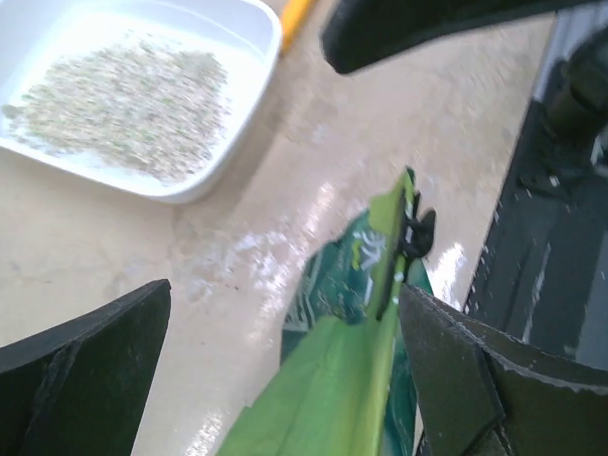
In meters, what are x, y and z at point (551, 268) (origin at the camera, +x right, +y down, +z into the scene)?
(0.263, 0.043, 0.412)

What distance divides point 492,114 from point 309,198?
0.845ft

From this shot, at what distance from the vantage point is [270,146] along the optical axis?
480mm

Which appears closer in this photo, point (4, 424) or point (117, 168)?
point (4, 424)

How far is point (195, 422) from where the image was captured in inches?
14.90

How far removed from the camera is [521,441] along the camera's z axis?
0.218 ft

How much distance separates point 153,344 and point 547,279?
0.414 m

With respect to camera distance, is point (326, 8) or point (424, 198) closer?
point (424, 198)

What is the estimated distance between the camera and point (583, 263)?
1.354ft

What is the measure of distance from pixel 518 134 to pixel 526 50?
13.7cm

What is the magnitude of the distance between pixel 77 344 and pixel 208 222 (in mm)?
367

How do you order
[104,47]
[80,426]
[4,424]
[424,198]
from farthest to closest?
1. [104,47]
2. [424,198]
3. [80,426]
4. [4,424]

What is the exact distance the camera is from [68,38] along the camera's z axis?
0.546 meters

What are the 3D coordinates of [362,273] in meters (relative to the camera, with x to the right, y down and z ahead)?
(0.045, 0.034, 0.298)

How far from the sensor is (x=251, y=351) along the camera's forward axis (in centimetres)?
39.9

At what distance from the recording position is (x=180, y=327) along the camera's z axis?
409 millimetres

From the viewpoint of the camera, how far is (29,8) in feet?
1.657

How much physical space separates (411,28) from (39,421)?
118 millimetres

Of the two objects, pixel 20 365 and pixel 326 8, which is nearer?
pixel 20 365

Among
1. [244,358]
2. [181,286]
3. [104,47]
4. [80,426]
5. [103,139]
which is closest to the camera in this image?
[80,426]

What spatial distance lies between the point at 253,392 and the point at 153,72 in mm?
413

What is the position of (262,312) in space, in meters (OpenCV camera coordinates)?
(-0.044, 0.089, 0.412)

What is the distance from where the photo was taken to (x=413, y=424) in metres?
0.268
